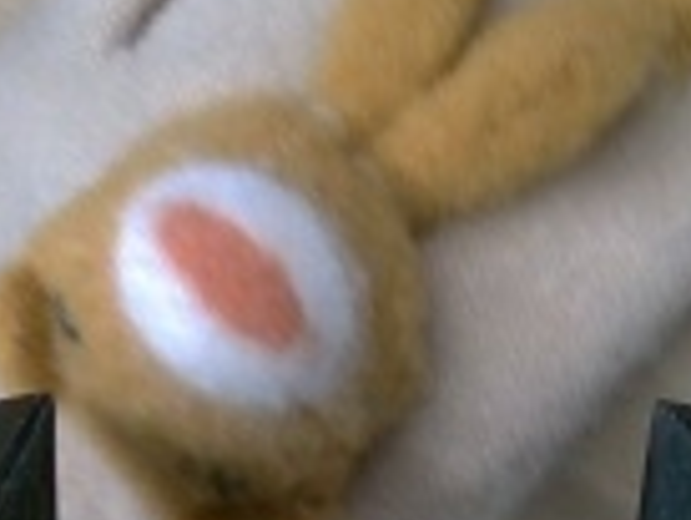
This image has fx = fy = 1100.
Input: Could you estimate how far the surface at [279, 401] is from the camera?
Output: 9.5 centimetres
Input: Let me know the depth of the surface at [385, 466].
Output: 10.9 centimetres
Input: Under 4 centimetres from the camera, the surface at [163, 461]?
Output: no
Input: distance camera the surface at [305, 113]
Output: 11.1 centimetres
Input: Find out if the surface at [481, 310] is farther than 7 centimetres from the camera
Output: yes
